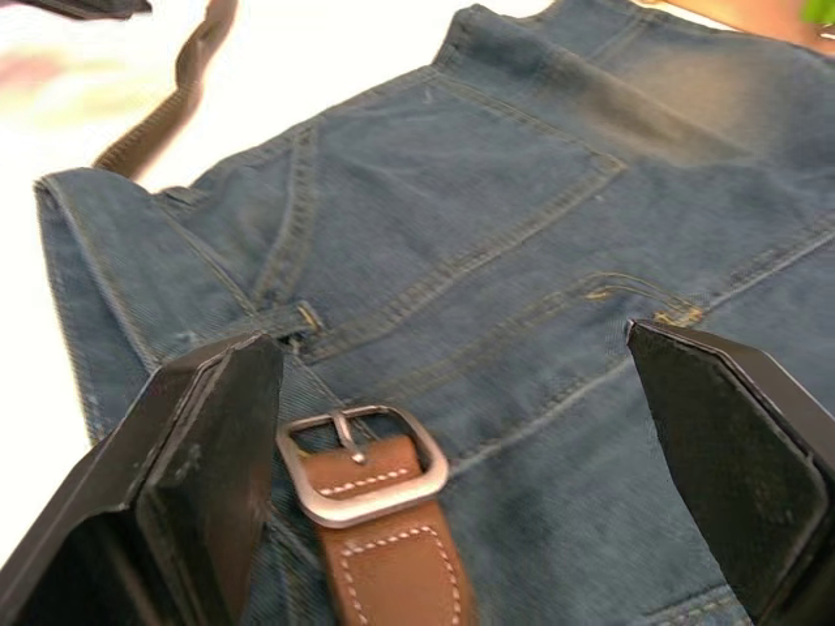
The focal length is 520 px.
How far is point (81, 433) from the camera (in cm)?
17.5
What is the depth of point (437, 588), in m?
0.116
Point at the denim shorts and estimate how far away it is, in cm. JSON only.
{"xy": [450, 241], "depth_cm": 23.3}
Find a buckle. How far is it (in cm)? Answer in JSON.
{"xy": [334, 514], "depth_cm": 11.9}
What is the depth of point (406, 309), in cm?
20.4
